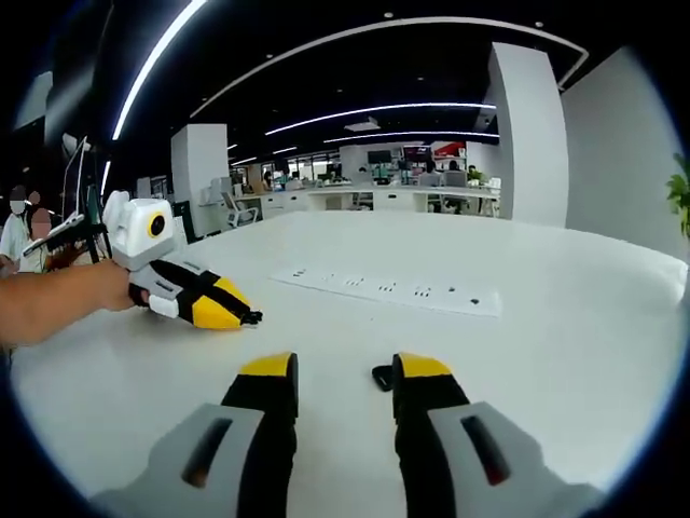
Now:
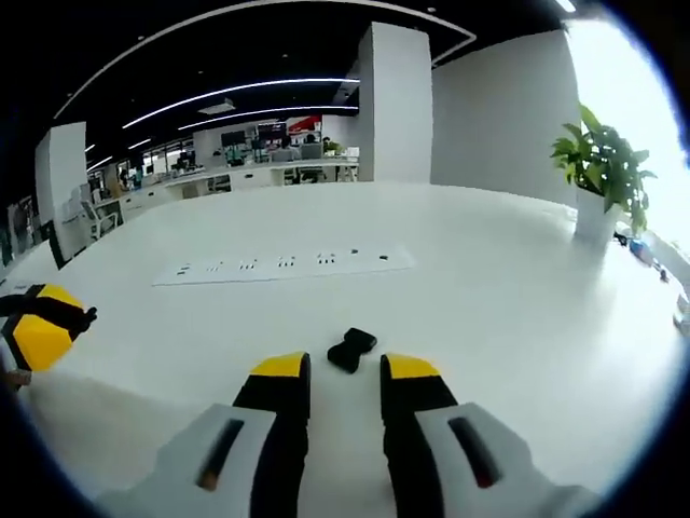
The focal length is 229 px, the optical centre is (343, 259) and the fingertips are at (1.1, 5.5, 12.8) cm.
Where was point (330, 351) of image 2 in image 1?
[374, 370]
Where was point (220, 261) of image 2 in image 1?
[332, 273]
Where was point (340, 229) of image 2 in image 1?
[446, 264]
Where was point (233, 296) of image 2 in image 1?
[329, 304]
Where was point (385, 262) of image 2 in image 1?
[475, 306]
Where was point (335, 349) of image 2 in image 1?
[380, 369]
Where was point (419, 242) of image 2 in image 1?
[519, 291]
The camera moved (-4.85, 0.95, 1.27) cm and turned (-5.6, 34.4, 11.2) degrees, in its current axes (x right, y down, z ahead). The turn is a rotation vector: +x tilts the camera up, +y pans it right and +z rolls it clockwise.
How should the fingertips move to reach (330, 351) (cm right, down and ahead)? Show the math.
Same point in image 1: (374, 370)
Lens distortion: too large to triangulate
Depth by eye ≈ 13.4 cm
Right of the camera ≈ -0.8 cm
Down from the camera ≈ 5.7 cm
Offset = (right, down, depth) − fingertips = (-0.8, 5.7, 13.4) − (1.1, 5.5, 12.8) = (-1.9, 0.2, 0.6) cm
Between the fingers? maybe
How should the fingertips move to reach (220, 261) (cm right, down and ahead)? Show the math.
Same point in image 1: (332, 273)
Lens distortion: too large to triangulate
Depth by eye ≈ 26.7 cm
Right of the camera ≈ -16.0 cm
Down from the camera ≈ 0.3 cm
Offset = (right, down, depth) − fingertips = (-16.0, 0.3, 26.7) − (1.1, 5.5, 12.8) = (-17.1, -5.2, 13.9) cm
Between the fingers? no
